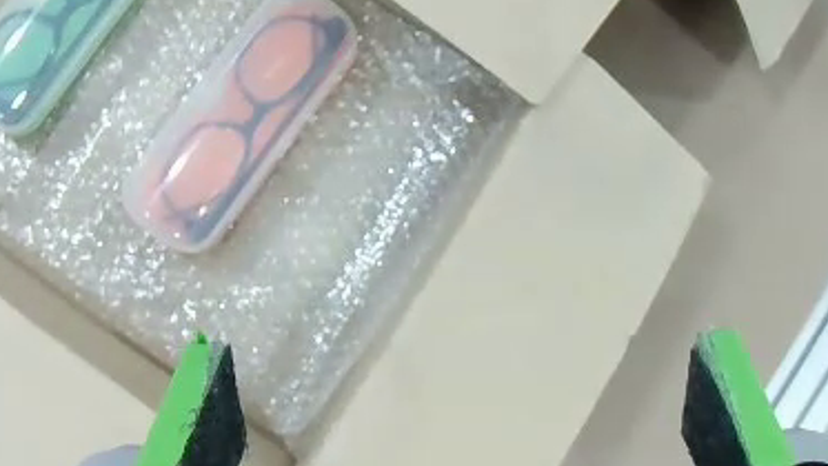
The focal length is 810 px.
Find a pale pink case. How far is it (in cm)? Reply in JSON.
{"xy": [247, 120], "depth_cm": 45.6}
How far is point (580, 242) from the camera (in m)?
0.372
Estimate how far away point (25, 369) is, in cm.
32.6
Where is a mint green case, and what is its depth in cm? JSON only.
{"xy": [65, 14], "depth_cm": 42.1}
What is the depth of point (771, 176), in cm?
47.8
